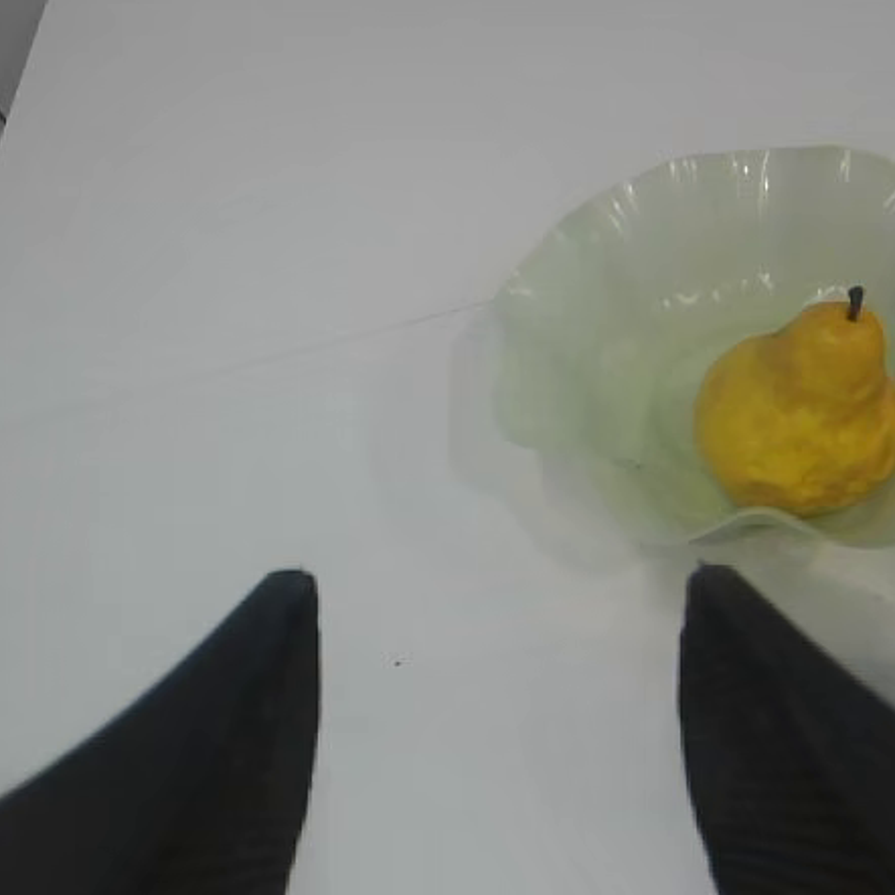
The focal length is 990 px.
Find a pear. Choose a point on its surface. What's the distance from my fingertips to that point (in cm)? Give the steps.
Where the fingertips would meet: pixel (498, 639), depth ≈ 12.0 cm
Pear: pixel (802, 410), depth ≈ 34.3 cm
Ahead = object depth - fingertip depth = 34.3 - 12.0 = 22.3 cm
Right of the fingertips ≈ 10.9 cm
Down from the fingertips ≈ -2.0 cm
Total distance = √(ahead² + right² + down²) = √(22.3² + 10.9² + (-2.0)²) = 24.9 cm
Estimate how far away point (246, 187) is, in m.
0.625
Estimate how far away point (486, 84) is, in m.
0.650
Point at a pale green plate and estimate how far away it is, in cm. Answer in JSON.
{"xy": [598, 329], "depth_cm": 45.1}
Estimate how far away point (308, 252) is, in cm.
56.7
